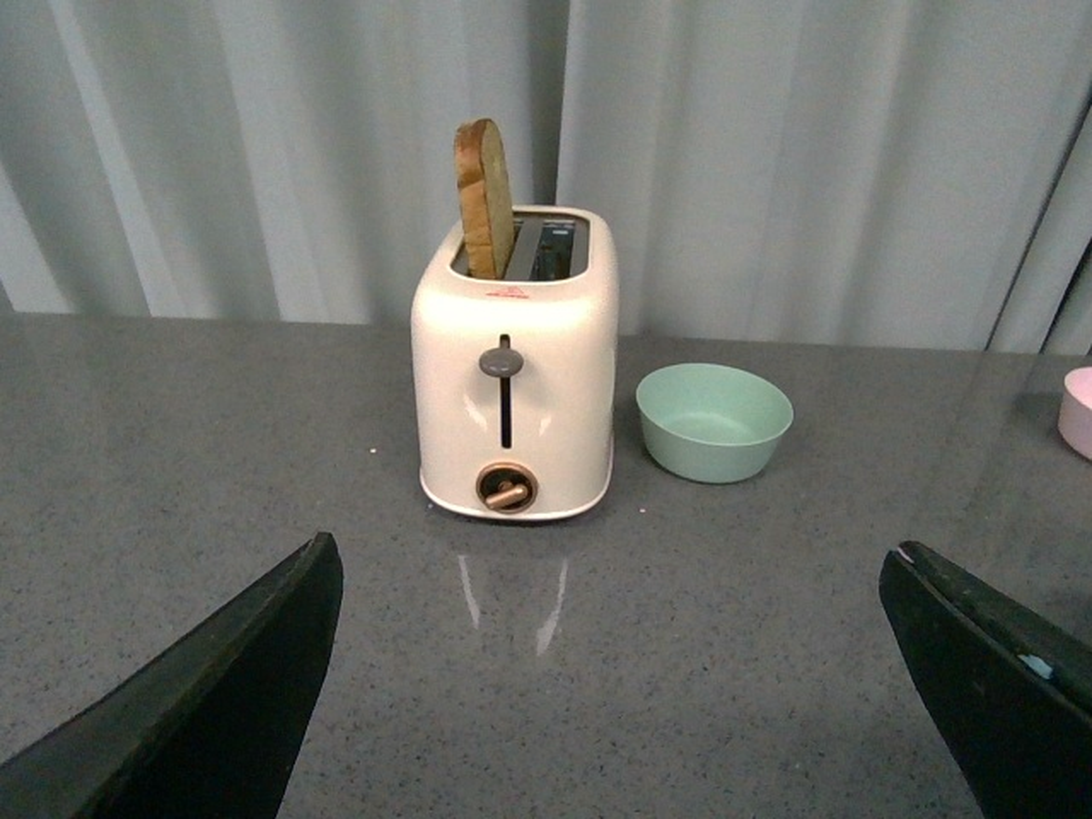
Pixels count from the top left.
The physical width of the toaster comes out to 12.3 cm.
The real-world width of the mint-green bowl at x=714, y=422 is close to 11.3 cm.
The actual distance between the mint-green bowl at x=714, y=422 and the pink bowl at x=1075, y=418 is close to 29.7 cm.
